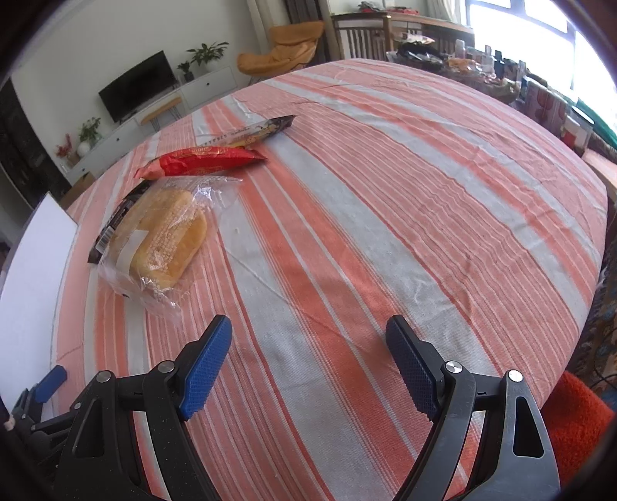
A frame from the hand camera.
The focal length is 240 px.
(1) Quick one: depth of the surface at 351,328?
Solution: ~12.4 cm.
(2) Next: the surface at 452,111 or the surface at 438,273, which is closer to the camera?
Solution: The surface at 438,273.
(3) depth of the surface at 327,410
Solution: ~10.2 cm.
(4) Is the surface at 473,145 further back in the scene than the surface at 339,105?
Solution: No.
